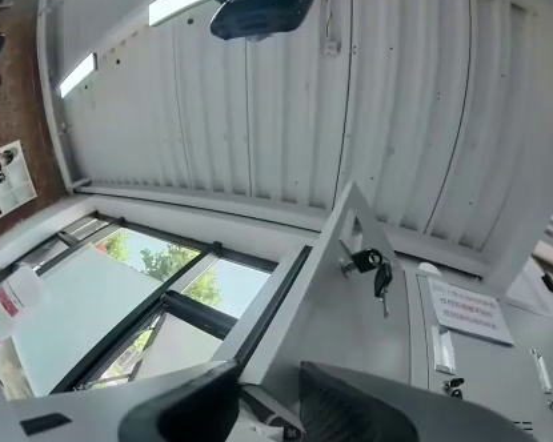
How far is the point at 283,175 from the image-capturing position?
5.289 ft

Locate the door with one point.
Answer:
(337,273)

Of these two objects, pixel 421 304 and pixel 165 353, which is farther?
pixel 165 353

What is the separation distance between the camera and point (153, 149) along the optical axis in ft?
6.638

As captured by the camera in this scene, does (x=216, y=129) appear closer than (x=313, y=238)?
No

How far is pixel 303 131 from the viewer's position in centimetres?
141.8

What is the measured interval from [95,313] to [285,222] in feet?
5.017

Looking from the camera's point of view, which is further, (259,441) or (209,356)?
(209,356)

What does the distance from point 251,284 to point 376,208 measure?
1086mm

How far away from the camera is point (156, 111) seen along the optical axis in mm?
1806

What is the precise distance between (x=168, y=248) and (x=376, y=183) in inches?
73.64

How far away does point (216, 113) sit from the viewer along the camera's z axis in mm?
1612

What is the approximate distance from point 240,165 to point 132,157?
1.570 metres

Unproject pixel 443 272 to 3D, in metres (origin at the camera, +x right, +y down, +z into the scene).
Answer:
(1.146, 0.299, 1.127)

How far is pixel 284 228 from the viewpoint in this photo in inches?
58.76

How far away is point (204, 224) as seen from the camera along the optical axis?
1730 millimetres

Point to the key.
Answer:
[383,273]

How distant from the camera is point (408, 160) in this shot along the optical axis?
1209mm

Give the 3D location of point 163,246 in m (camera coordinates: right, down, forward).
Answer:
(-1.122, 0.224, 1.838)
